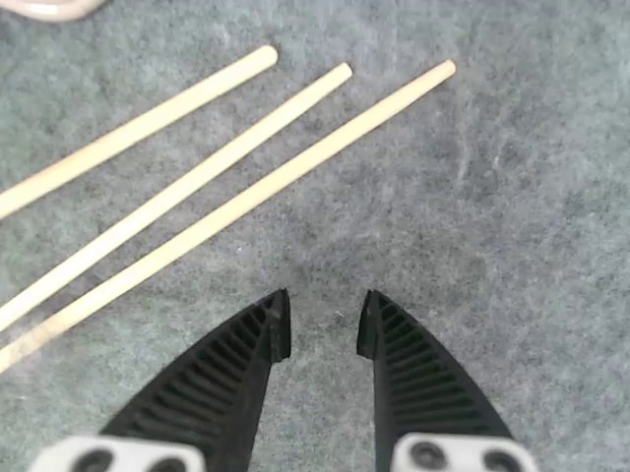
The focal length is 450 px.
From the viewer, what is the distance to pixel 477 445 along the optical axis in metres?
0.077

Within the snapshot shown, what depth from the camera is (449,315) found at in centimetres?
14.5

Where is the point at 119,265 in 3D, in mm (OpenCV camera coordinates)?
(-57, 10, 135)

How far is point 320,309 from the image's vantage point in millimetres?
141

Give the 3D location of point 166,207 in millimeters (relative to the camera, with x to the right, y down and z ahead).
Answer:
(-43, -7, 133)

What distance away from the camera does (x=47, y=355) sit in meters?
0.136

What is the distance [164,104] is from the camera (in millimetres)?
129

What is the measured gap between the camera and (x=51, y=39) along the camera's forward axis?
125 millimetres

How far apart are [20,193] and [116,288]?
0.127 feet

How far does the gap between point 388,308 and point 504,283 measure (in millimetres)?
48

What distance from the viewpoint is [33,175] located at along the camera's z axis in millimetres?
130

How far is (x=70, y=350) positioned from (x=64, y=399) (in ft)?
0.052

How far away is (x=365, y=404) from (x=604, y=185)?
10.5cm

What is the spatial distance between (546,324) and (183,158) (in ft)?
0.420

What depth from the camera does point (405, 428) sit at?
84mm

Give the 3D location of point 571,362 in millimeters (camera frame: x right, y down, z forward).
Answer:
(88, 44, 152)

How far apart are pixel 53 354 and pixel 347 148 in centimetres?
10.9

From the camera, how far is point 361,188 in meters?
0.138
